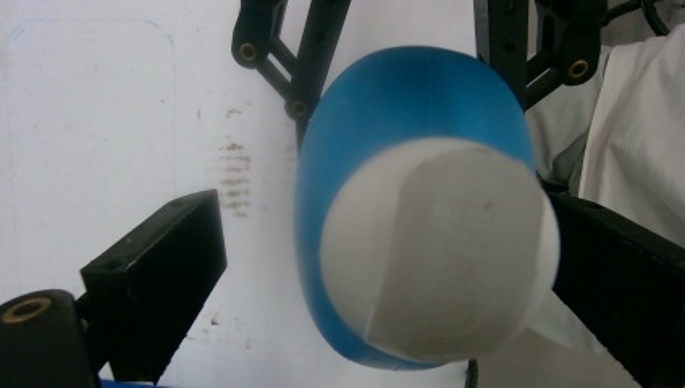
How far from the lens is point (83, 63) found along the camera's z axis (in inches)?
13.66

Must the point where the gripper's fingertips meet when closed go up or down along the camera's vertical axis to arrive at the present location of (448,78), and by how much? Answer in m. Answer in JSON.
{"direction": "up", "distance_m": 0.027}

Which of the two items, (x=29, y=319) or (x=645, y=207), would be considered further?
(x=645, y=207)

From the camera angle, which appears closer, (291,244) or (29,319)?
(29,319)

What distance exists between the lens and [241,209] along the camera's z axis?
0.346 meters

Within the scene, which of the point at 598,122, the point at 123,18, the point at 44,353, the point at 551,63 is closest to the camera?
the point at 44,353

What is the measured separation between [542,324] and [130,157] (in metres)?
0.537

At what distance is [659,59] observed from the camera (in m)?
0.379

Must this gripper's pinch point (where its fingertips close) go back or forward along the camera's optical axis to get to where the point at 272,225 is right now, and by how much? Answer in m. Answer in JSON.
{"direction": "forward", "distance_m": 0.231}

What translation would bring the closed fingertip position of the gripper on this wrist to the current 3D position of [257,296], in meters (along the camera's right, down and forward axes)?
(-0.095, 0.096, 0.239)

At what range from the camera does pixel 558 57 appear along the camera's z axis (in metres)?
0.086

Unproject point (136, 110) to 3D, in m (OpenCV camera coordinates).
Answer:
(-0.206, -0.083, 0.347)

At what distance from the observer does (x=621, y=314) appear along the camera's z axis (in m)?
0.084

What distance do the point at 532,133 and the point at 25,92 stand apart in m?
0.568

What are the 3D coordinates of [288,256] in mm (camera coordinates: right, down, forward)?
(-54, 61, 346)

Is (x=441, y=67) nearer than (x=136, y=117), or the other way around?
(x=441, y=67)

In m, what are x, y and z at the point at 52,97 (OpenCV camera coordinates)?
(-0.295, -0.098, 0.353)

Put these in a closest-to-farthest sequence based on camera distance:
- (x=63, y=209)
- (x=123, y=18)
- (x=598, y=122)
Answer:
(x=123, y=18)
(x=63, y=209)
(x=598, y=122)

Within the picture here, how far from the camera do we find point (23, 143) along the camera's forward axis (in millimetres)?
361

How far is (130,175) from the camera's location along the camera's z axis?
35.4 centimetres

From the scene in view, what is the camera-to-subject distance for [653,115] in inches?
14.32

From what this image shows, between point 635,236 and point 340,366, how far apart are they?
32.3cm

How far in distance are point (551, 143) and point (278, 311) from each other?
38.2cm

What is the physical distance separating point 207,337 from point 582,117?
490 millimetres

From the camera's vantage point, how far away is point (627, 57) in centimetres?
40.6

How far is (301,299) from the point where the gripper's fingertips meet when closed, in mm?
260

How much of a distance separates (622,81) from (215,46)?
1.464 ft
